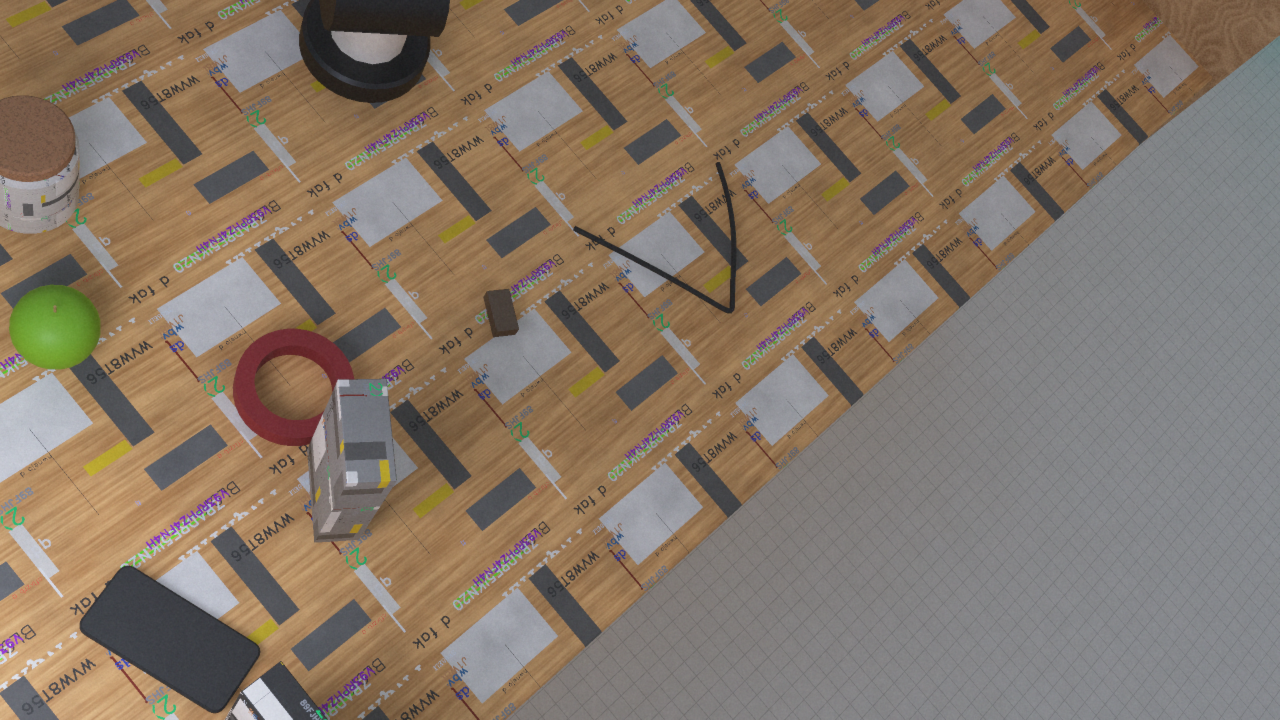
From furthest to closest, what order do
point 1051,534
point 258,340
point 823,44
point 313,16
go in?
point 1051,534, point 823,44, point 313,16, point 258,340

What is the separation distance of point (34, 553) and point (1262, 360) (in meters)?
2.433

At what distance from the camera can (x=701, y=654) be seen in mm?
2229

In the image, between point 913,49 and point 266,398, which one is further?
point 913,49

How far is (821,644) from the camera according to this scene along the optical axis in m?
2.307

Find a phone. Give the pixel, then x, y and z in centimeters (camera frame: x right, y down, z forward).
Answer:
[170, 639], at (-40.8, 24.3, 124.3)

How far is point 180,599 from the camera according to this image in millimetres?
1258

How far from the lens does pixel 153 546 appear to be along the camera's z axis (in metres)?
1.275

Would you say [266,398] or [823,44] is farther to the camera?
[823,44]

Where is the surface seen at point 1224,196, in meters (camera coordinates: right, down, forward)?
(1.239, -0.347, 3.030)

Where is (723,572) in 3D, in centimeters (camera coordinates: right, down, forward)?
(13.4, 34.1, 229.5)

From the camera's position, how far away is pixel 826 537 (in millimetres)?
2384

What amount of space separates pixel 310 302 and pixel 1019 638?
1.512 metres

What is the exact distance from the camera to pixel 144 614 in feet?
4.078

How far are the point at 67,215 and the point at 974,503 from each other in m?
1.668

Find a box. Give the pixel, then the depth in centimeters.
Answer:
(351, 460), 117.3 centimeters

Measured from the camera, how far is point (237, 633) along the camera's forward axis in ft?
4.147

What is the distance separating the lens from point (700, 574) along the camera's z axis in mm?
2280

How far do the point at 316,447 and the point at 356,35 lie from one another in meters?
0.441
